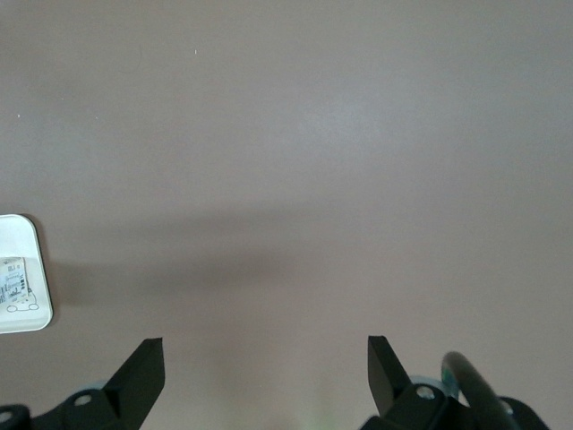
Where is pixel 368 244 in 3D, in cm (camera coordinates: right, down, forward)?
(14.1, 4.9, 61.4)

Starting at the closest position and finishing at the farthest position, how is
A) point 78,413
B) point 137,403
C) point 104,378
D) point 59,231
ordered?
point 78,413, point 137,403, point 59,231, point 104,378

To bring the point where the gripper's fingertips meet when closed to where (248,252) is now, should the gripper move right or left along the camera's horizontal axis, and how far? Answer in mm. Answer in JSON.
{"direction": "left", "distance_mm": 61}

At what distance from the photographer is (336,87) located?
57.3cm

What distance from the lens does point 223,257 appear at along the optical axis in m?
0.623

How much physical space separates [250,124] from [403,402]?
53.8cm

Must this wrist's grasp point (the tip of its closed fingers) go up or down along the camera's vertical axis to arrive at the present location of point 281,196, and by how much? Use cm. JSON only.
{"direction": "up", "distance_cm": 9.4}

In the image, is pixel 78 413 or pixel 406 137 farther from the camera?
pixel 406 137

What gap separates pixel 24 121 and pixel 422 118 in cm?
67.9

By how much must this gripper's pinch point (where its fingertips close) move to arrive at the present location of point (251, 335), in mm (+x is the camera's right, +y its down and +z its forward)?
(-59, 162, 482)

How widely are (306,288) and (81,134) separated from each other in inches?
18.78

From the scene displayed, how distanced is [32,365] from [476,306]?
2.785 ft

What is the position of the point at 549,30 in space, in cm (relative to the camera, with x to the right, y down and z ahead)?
(41.7, -29.9, 55.1)

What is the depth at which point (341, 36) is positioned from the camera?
0.560m

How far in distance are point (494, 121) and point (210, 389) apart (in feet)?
2.314

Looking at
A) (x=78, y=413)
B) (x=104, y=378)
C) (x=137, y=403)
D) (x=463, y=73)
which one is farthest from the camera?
(x=104, y=378)

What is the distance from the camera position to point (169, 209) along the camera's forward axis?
2.005ft

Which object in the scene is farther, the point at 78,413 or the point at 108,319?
the point at 108,319

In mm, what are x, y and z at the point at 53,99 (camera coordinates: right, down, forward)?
(-402, -199, 585)

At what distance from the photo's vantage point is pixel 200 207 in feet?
2.000

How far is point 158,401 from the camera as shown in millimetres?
672

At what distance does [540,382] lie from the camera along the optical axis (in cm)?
65.0

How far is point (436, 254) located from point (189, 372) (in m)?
0.511

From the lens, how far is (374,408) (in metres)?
0.666

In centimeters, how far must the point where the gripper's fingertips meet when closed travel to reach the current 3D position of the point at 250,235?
45.6

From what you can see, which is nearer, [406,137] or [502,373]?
[406,137]

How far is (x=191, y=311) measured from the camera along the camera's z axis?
640 mm
